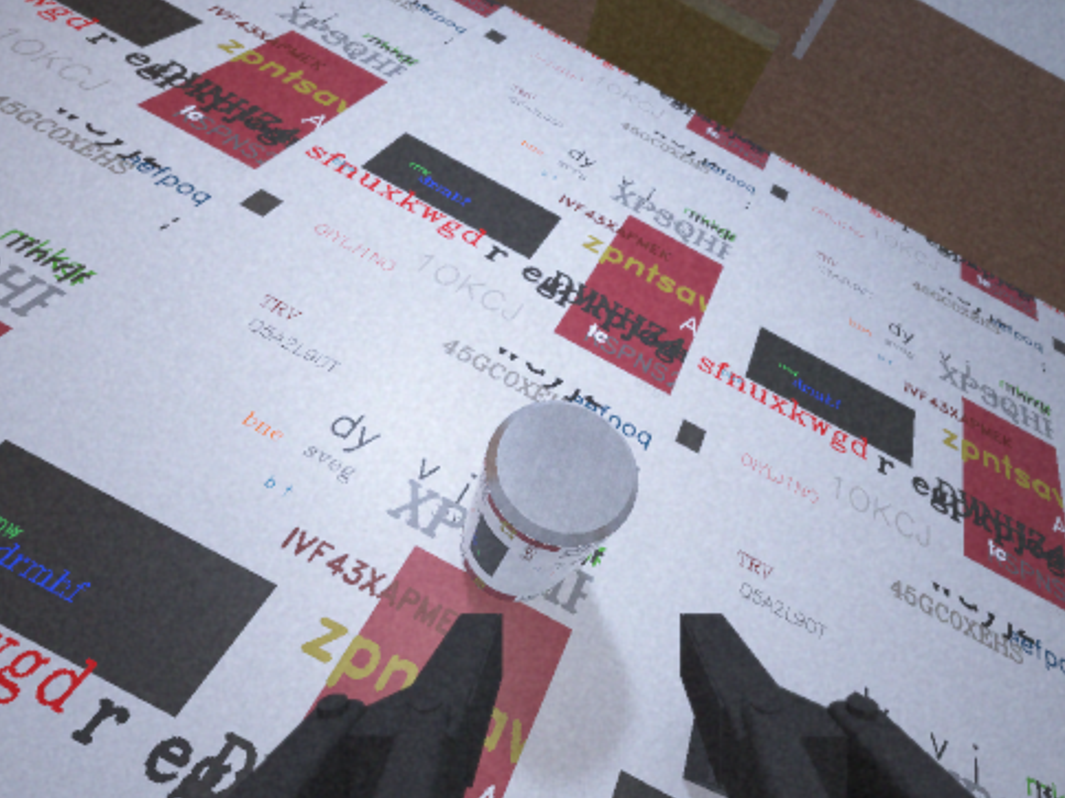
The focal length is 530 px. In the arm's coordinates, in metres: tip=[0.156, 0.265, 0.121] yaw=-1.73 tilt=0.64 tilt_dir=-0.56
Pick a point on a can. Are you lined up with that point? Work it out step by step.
Can: at (546, 497)
Spot straight below the gripper: (488, 685)
Gap right in the image: about 0.002 m
Gap up in the image: about 0.060 m
Image right, in the arm's axes = (cos(yaw), sin(yaw)) = (cos(-1.73), sin(-1.73)) = (-0.159, -0.987)
Image up, in the arm's axes = (-sin(yaw), cos(yaw)) = (0.987, -0.159)
Move = gap right * image right + gap up * image up = 0.002 * (-0.159, -0.987) + 0.060 * (0.987, -0.159) = (0.059, -0.012) m
Goal = tip + move = (0.156, 0.265) + (0.059, -0.012) = (0.215, 0.253) m
Length of the move = sqrt(0.059^2 + (-0.012)^2) = 0.060 m
Lined up (within 0.02 m)? 0.060 >= 0.02, so no
